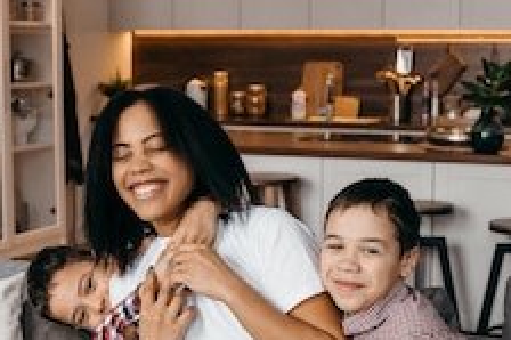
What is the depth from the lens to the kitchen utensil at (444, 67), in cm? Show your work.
Opposite edges: (460, 52), (433, 89)
Real size parallel to the image plane ~ 28.3 cm
Apparent size = sqrt((460 - 433)**2 + (89 - 52)**2) = 46 px
Focal length ~ 1170 px
Depth = focal length * real size / apparent size = 1170 * 28.3 / 46 = 719.8 cm
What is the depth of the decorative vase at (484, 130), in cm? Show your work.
Opposite edges: (487, 106), (487, 154)
Real size parallel to the image plane ~ 20.7 cm
Apparent size = 154 - 106 = 48 px
Depth = focal length * real size / apparent size = 1170 * 20.7 / 48 = 504.6 cm
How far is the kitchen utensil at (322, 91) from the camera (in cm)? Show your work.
Opposite edges: (320, 60), (320, 118)
Real size parallel to the image plane ~ 38.9 cm
Apparent size = 118 - 60 = 58 px
Depth = focal length * real size / apparent size = 1170 * 38.9 / 58 = 784.7 cm
